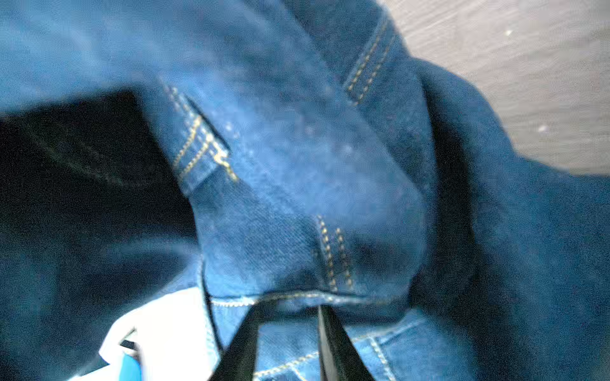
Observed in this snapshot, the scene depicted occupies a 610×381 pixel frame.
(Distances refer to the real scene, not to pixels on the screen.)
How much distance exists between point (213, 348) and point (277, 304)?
0.041 m

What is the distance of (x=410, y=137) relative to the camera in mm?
86

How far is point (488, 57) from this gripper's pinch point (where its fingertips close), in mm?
150

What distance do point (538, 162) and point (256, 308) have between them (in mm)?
131

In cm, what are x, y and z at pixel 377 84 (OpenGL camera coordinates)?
(3.3, 3.9, -8.3)

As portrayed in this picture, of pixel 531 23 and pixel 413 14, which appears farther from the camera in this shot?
pixel 413 14

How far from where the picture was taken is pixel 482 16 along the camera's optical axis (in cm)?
10.8

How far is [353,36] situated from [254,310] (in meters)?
0.104

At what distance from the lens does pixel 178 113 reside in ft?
0.220

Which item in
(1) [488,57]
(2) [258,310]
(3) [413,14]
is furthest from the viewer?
(3) [413,14]

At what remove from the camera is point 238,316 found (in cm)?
8.6

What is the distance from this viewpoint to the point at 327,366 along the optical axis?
0.246 feet

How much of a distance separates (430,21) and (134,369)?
0.744 meters

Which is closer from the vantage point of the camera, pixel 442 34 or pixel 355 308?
pixel 355 308

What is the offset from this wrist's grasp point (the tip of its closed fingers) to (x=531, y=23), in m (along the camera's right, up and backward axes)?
(0.109, 0.122, -0.002)

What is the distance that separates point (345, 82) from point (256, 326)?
95 mm

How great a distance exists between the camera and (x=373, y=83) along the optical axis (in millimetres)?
82

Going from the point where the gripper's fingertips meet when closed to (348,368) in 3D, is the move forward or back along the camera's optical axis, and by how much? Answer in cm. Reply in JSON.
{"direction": "back", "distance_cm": 3.3}

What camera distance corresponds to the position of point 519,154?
95 mm

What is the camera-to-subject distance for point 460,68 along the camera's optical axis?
113 millimetres

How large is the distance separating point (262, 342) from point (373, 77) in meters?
0.109

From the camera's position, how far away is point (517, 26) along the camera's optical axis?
9.9cm

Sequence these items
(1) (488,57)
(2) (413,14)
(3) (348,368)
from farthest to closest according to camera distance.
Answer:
(2) (413,14) > (1) (488,57) > (3) (348,368)

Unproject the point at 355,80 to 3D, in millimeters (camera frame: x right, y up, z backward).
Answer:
(24, 39, -80)

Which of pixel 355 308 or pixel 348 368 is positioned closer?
pixel 348 368

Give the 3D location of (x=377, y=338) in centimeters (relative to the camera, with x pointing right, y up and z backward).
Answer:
(4.0, -6.4, -10.0)
